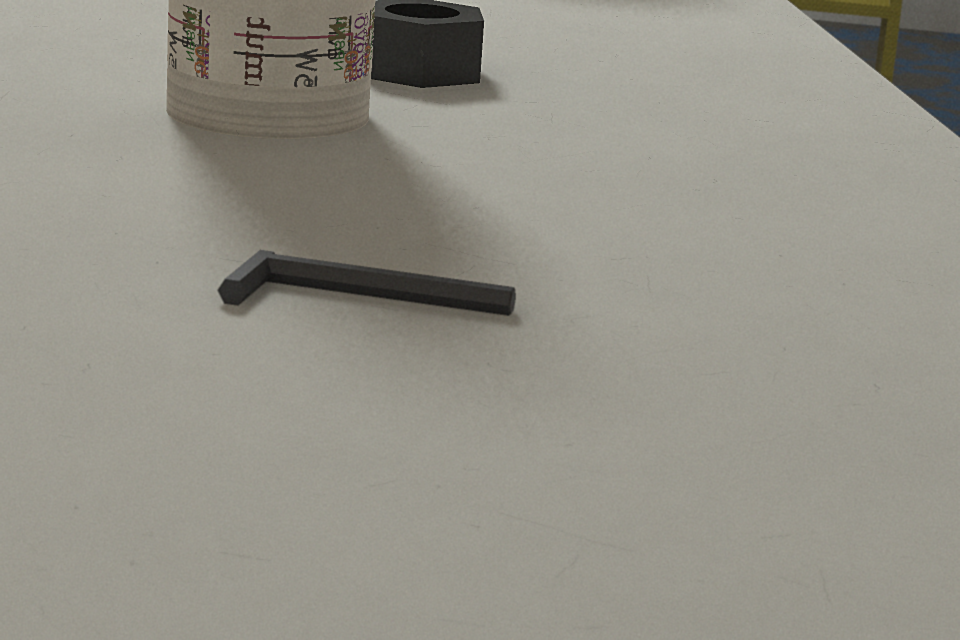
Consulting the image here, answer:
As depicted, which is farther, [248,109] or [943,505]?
[248,109]

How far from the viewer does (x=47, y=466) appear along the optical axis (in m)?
0.40

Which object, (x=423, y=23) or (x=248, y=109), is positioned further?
(x=423, y=23)

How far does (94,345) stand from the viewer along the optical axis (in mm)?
465

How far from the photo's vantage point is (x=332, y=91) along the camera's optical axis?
641 millimetres

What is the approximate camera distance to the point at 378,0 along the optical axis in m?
0.74

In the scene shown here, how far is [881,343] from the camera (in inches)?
19.73

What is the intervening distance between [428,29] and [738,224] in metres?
0.16

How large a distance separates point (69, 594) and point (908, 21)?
4.07m

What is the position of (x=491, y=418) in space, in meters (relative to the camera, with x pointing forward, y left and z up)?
(0.441, -0.002, -0.019)

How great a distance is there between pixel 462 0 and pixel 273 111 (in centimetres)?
23.8

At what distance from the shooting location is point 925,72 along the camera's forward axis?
3906 mm

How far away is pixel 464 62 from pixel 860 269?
203 millimetres

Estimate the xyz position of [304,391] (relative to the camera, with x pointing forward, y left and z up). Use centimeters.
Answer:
(44.8, 3.5, -1.4)

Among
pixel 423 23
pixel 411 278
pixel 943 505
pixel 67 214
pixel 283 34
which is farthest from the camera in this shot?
pixel 423 23

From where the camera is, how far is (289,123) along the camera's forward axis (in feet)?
2.09

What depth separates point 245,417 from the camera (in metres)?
0.43
